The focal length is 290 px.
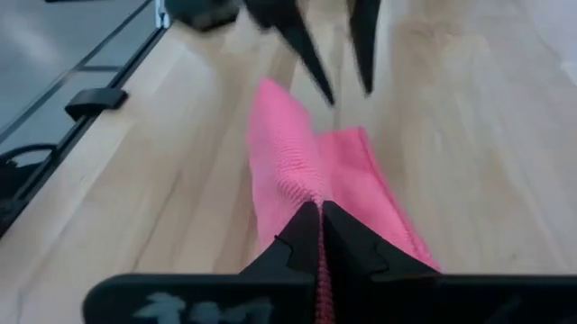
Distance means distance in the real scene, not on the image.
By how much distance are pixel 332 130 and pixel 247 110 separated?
0.08 m

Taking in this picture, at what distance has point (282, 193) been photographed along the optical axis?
4.58 inches

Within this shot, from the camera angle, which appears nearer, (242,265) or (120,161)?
(242,265)

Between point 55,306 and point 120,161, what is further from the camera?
point 120,161

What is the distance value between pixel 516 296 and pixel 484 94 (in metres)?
0.25

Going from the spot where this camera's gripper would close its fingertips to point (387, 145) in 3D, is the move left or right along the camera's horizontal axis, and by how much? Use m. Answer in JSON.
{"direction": "right", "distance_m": 0.061}

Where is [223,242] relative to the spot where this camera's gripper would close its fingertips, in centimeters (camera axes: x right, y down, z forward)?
(-5.1, 3.1, 7.2)

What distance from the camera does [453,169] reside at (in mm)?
195

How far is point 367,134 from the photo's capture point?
22.3cm

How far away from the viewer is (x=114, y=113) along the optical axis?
0.903ft

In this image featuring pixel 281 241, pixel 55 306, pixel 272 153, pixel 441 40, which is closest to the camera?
pixel 281 241

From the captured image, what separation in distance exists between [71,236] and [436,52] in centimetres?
33.7

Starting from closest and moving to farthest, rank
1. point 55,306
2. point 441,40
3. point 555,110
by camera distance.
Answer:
point 55,306 < point 555,110 < point 441,40

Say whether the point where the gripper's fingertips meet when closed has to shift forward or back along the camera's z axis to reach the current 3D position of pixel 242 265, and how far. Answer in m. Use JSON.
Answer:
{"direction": "forward", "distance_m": 0.061}

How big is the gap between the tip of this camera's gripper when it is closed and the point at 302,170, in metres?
0.02

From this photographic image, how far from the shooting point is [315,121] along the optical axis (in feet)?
0.78

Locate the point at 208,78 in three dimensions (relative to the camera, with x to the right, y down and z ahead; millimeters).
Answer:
(-80, -84, 293)

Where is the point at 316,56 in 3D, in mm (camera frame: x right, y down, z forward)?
(17, -65, 178)

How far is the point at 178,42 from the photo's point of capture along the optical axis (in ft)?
1.14

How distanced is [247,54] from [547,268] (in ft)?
0.97

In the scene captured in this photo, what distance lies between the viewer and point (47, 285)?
0.577 feet

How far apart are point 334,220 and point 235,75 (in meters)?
0.24

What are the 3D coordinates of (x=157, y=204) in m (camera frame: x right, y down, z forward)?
(-0.092, 0.029, 0.204)

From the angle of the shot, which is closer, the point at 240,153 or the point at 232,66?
the point at 240,153

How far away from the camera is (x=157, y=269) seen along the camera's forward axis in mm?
175

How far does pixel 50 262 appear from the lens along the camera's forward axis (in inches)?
7.30

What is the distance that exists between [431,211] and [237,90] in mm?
194
